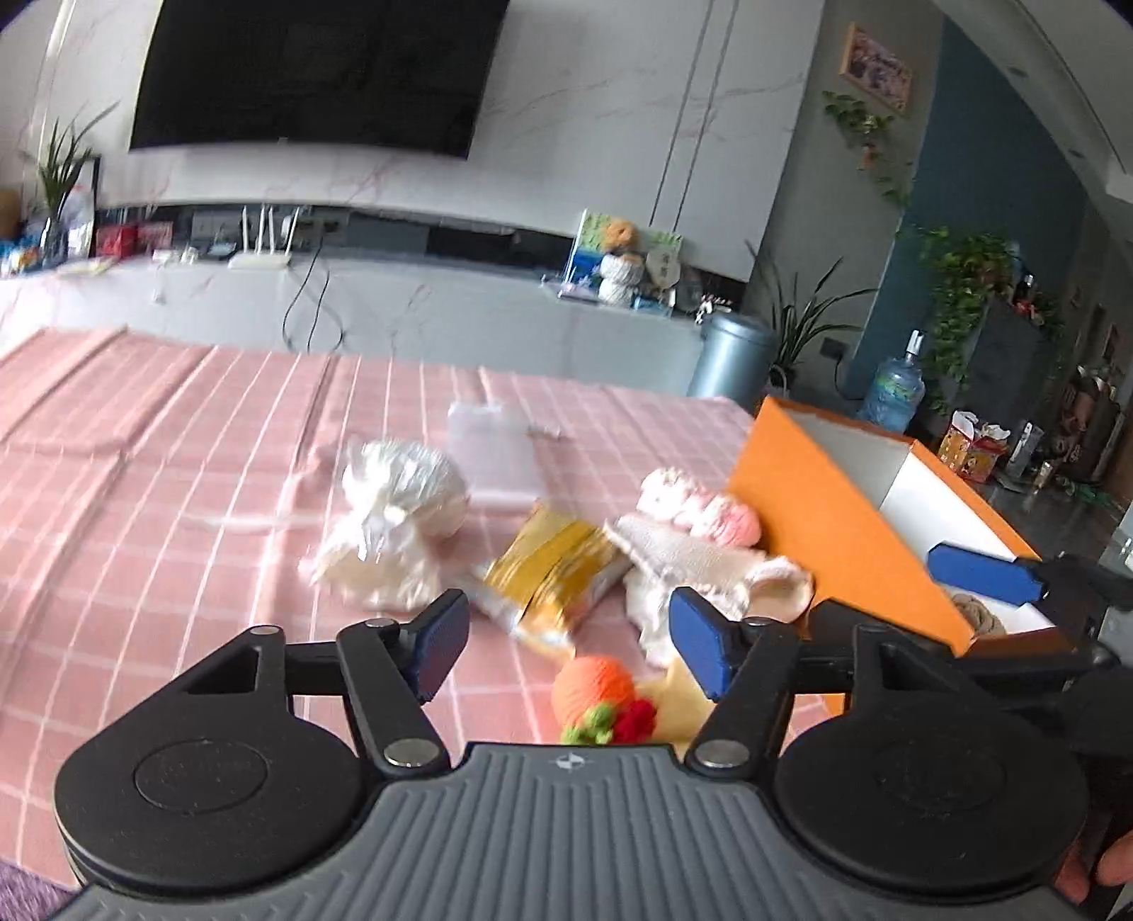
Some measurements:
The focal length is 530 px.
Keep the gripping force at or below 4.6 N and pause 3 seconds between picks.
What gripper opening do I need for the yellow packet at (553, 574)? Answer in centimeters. 6.2 cm
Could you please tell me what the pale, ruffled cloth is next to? The pale, ruffled cloth is next to the orange box.
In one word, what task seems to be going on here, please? Sorting
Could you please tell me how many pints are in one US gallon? There are 8 US pints in one US gallon.
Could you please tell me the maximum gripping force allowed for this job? 4.6 N
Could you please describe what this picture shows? A gripper with blue finger pads faces a table covered in a pink checked cloth, with assorted small items and an open orange box on it, in a room with a large wall-mounted screen.
